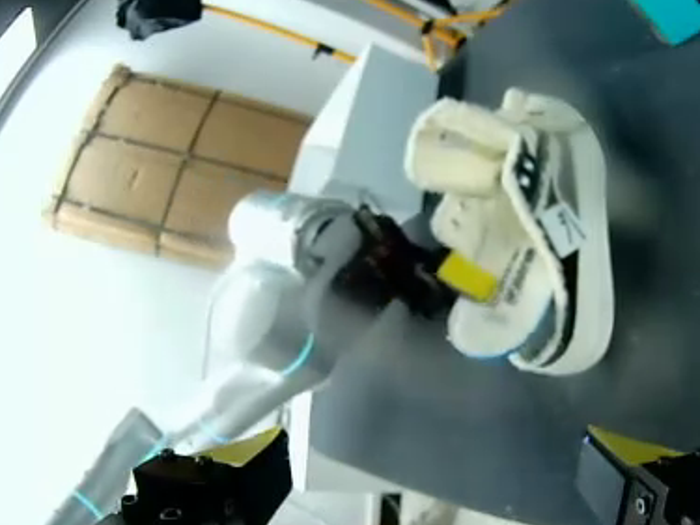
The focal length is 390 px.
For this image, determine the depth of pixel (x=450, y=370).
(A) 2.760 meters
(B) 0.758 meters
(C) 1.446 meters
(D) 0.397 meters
(D)

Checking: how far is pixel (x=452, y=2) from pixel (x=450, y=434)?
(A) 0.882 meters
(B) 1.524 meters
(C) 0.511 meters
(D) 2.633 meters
(D)

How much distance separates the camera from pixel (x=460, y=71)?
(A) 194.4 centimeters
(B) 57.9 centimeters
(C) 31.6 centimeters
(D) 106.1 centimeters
(B)

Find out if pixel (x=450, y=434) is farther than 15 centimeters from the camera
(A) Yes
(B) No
(A)

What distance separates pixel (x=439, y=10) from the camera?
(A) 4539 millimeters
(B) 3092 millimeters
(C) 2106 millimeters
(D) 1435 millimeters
(C)

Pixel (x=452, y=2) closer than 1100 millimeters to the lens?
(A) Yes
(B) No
(B)

